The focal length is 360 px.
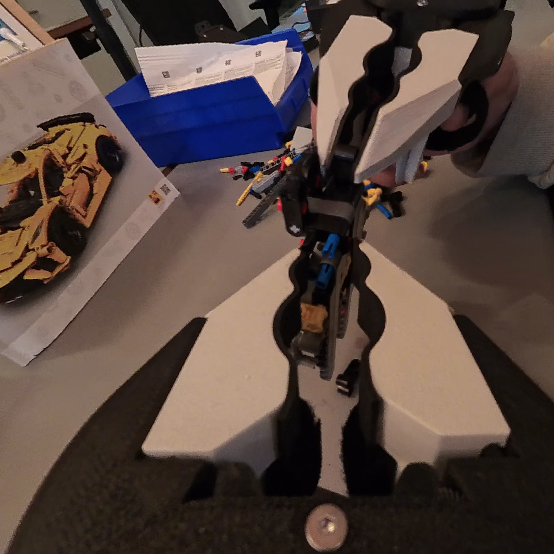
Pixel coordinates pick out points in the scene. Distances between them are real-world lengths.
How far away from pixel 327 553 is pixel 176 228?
1.437 feet

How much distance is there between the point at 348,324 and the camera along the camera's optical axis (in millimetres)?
263

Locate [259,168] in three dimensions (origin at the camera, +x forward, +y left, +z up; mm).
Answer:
(489, 18, 144)

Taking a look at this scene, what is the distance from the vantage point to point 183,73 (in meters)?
0.65

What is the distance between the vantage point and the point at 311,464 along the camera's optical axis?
205mm

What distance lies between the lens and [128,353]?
329 mm

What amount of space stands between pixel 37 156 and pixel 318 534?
1.401ft

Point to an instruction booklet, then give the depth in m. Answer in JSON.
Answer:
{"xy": [25, 200], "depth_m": 0.367}

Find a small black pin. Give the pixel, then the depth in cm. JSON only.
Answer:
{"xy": [347, 377], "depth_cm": 22.4}

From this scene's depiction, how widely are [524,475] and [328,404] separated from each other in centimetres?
18.0

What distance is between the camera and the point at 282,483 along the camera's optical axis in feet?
0.67

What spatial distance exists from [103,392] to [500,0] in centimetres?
36.4

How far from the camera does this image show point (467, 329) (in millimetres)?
84

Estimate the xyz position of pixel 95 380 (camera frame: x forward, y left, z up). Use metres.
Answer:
(0.319, 0.143, -0.085)

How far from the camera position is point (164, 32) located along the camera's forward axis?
124.3cm

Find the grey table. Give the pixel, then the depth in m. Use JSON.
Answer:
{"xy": [186, 292], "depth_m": 0.360}

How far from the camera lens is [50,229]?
382mm
